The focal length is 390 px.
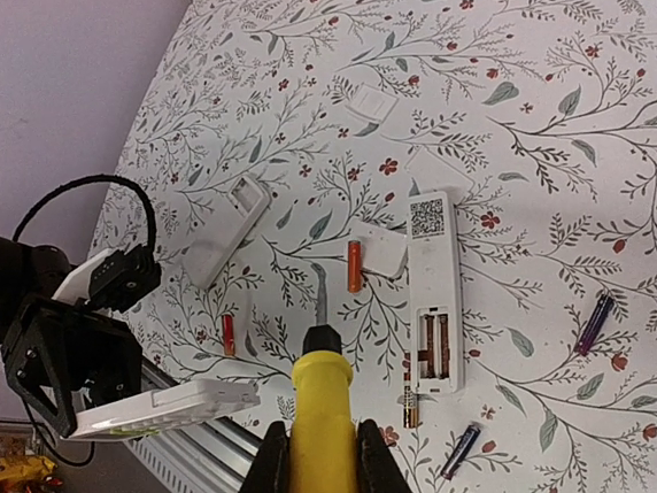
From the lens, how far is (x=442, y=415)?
264 mm

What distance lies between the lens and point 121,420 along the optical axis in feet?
0.58

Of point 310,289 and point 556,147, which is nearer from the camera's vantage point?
point 556,147

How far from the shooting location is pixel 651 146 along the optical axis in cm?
21.9

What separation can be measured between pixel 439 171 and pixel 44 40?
726 millimetres

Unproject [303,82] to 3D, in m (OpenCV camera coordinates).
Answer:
(-0.028, -0.191, 0.430)

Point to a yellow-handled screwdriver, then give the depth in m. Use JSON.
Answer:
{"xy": [323, 416], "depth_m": 0.090}

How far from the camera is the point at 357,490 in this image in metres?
0.07

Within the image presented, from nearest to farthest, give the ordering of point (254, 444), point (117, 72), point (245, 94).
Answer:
point (254, 444)
point (245, 94)
point (117, 72)

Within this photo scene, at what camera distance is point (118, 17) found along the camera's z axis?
63.4cm

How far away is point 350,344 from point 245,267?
14.8 cm

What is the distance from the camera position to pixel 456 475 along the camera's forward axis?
24.4cm

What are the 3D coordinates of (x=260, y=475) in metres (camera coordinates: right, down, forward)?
(-0.013, 0.046, 0.068)

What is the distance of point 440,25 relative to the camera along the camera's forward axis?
0.35 m

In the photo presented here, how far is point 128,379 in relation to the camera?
259 mm

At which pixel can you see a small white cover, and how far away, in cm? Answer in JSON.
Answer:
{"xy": [371, 102], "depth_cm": 36.7}

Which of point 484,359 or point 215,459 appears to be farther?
point 215,459

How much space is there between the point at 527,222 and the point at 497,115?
0.316ft

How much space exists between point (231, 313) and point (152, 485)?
26.8 centimetres
